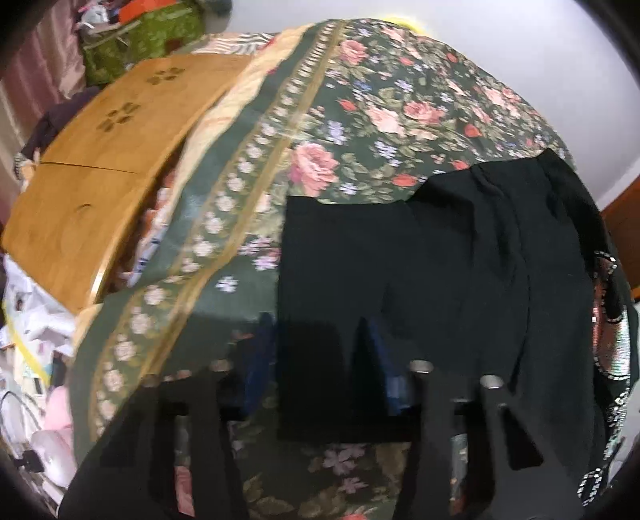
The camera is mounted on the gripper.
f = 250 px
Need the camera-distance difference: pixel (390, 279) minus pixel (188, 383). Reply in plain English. Just about 3.0 inches.
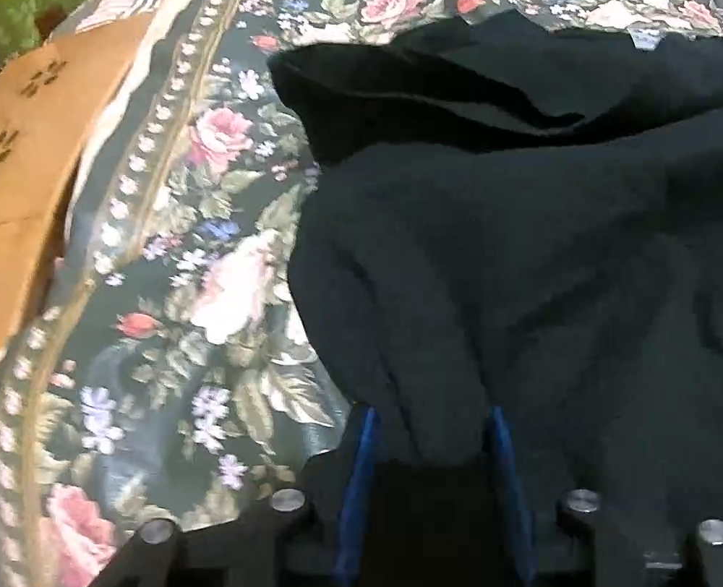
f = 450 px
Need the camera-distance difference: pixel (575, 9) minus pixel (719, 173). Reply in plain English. Just about 7.6 inches.
